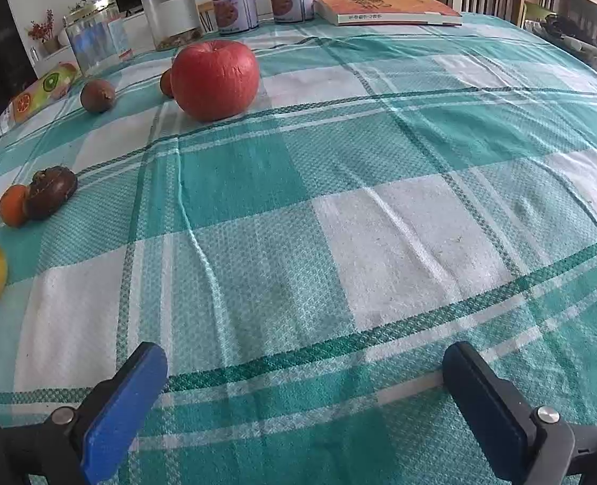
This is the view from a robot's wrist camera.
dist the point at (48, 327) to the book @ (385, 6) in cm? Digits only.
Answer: 53.2
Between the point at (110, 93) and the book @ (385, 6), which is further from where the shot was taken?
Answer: book @ (385, 6)
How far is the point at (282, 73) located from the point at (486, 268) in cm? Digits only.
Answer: 24.6
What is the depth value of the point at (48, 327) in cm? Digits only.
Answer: 13.0
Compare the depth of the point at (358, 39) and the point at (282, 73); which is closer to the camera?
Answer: point at (282, 73)
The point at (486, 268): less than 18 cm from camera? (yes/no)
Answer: yes
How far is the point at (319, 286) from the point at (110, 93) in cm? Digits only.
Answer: 30.2
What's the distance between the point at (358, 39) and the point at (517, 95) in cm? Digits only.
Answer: 19.4
